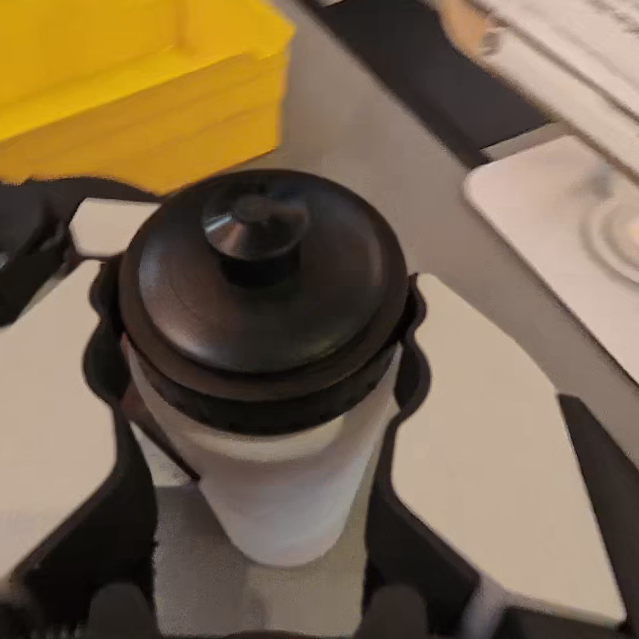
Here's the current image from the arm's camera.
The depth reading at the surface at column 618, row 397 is 33.2 cm.
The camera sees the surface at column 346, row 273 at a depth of 11.3 cm.
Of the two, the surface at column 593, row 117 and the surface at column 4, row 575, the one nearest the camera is the surface at column 4, row 575.
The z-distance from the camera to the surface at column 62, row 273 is 20.5 cm.
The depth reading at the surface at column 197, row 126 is 36.7 cm.
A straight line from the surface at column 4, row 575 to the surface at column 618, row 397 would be 34.4 cm long.
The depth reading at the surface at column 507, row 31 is 29.6 cm.
